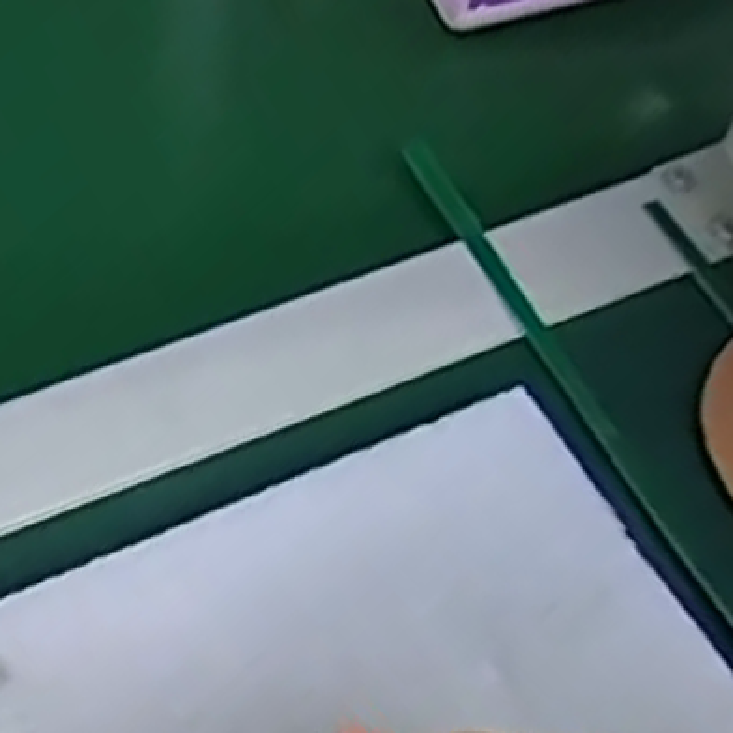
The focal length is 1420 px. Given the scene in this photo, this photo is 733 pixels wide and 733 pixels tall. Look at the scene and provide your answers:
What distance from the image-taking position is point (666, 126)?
61.5cm

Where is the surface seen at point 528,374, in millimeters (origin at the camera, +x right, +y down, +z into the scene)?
(48, 3, 441)

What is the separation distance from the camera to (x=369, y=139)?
75.2cm

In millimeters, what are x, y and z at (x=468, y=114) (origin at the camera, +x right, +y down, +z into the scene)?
(46, -116, 704)

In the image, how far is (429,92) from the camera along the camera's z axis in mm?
717

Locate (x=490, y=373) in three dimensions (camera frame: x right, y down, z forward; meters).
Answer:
(0.037, 0.003, 0.441)

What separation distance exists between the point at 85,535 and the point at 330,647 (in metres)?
0.07

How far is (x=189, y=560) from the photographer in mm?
381

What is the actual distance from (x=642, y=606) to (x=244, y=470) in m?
0.12

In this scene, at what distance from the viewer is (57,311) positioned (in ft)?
1.79

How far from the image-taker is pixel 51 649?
35.8 cm

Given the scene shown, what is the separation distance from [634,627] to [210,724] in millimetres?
116

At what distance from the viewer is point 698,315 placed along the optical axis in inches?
18.65

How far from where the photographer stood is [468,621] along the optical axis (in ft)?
1.25

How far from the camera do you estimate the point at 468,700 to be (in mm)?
367

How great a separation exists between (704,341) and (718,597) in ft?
0.31
